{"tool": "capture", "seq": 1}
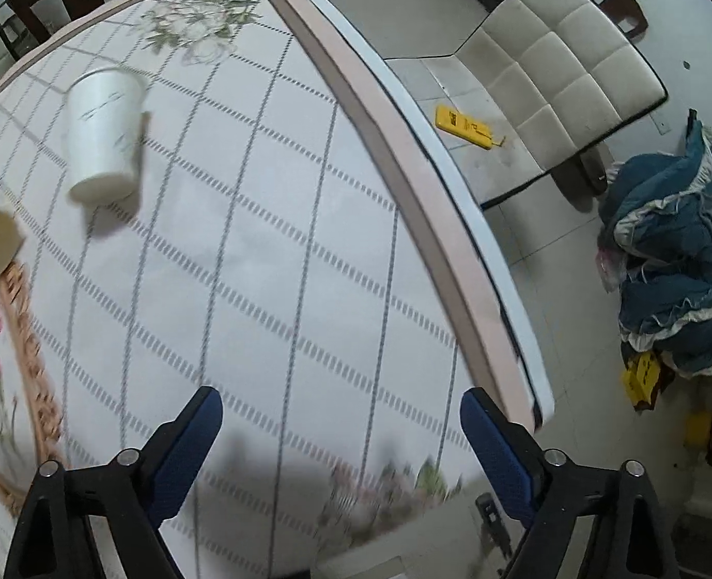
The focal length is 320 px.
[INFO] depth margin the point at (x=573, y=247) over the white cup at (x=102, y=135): 107.3 cm
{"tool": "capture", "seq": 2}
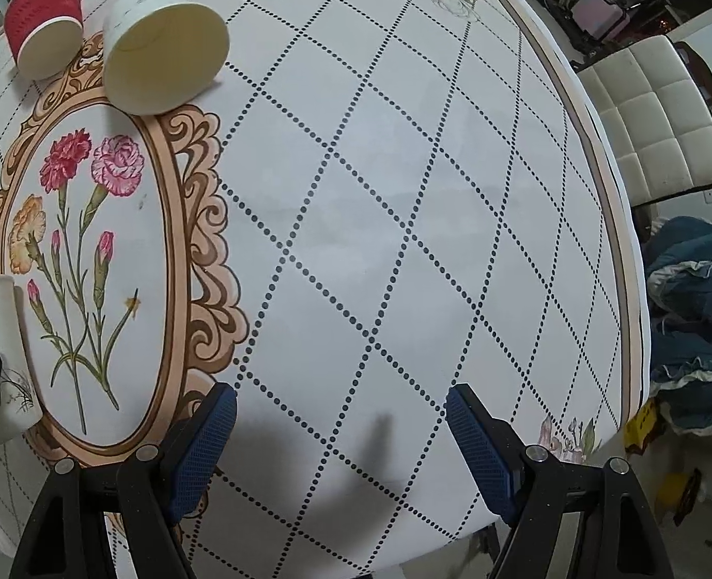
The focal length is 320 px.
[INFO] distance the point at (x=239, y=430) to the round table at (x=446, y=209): 17.0 cm
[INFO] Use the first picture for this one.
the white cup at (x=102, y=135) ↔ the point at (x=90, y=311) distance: 12.2 cm
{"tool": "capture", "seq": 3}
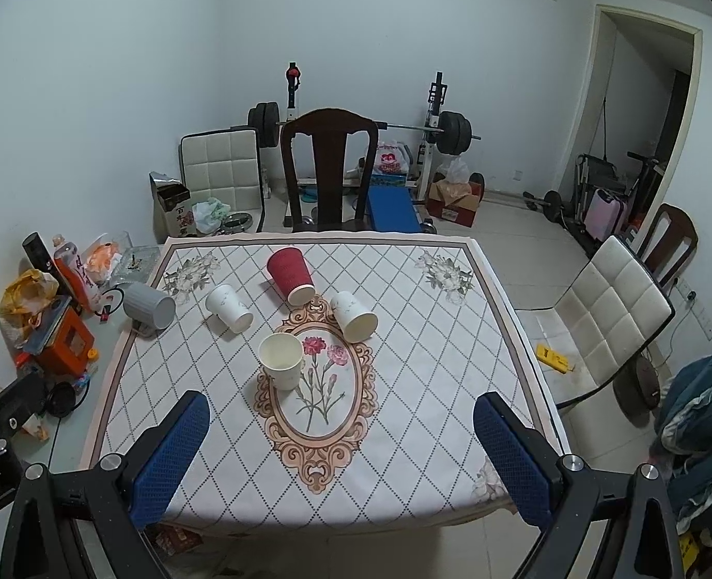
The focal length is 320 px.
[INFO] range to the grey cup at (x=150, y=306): 55.0 cm
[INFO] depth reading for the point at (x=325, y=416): 50.4 cm
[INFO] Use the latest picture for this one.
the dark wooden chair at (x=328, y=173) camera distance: 134.8 cm
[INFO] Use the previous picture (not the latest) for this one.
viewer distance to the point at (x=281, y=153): 16.1 cm
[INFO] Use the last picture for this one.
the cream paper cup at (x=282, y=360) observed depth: 49.6 cm
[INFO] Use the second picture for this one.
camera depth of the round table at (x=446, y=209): 18.1 cm
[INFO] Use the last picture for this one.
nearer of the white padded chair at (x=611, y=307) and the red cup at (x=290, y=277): the red cup
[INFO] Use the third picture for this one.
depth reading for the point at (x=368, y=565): 80.3 cm
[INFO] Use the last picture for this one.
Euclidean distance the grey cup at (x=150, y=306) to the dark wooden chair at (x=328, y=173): 101.2 cm
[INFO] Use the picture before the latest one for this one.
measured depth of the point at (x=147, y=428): 13.5 cm
